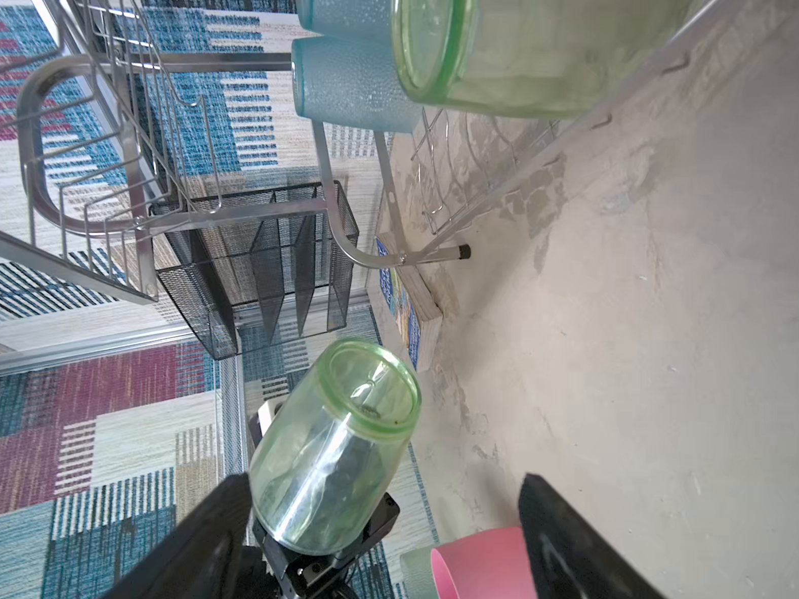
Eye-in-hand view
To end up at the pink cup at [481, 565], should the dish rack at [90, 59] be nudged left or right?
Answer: Right
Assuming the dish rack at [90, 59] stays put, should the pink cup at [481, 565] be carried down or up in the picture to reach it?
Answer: Up
